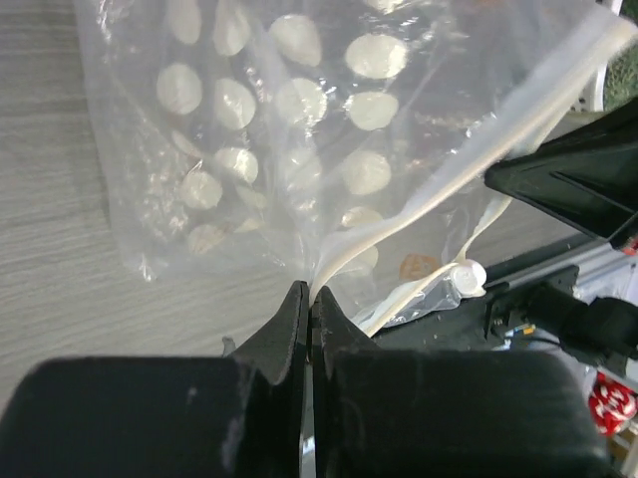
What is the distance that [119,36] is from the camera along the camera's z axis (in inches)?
9.24

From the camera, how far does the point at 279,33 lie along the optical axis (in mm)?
275

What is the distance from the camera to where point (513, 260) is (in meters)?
0.529

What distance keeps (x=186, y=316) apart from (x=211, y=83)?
0.184 meters

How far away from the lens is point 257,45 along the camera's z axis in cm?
27.1

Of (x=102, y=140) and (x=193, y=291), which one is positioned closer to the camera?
(x=102, y=140)

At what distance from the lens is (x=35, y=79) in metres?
0.225

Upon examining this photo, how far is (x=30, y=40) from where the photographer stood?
218 millimetres

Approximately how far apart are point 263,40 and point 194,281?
0.620 ft

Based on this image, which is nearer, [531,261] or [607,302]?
[607,302]

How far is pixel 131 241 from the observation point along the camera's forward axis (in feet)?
0.923

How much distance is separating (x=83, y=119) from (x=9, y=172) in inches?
2.11

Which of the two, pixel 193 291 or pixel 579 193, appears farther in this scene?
pixel 193 291

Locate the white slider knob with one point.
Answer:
(467, 274)

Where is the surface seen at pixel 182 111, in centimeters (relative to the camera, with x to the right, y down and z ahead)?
(-9.4, -8.9, 26.6)

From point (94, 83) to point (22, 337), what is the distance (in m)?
0.181

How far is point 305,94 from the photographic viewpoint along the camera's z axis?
0.299 meters

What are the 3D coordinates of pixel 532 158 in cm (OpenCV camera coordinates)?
(12.6, -4.9, 22.9)

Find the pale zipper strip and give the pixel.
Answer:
(449, 189)
